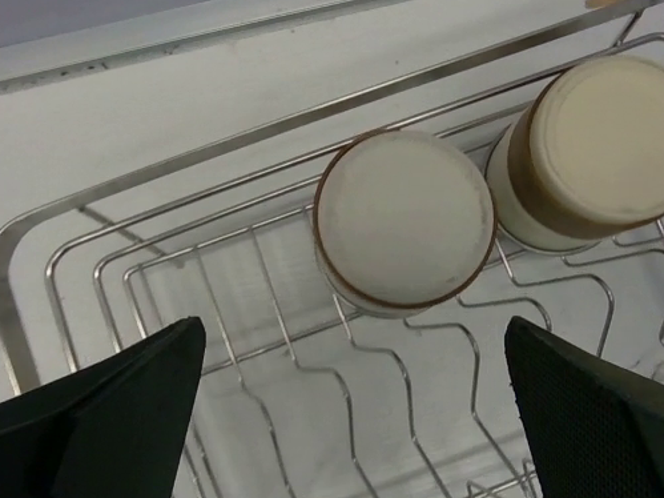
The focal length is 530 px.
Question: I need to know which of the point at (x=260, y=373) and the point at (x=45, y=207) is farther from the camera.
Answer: The point at (x=260, y=373)

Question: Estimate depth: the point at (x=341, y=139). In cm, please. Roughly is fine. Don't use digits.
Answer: Thirty centimetres

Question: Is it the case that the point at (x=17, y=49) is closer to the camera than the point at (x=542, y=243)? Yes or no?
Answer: No

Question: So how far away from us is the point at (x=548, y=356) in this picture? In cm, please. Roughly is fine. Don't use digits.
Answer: Eleven centimetres

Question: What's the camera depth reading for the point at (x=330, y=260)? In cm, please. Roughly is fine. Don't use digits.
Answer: Nineteen centimetres

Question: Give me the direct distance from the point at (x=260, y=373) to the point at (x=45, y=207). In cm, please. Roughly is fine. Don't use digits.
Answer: Fifteen centimetres

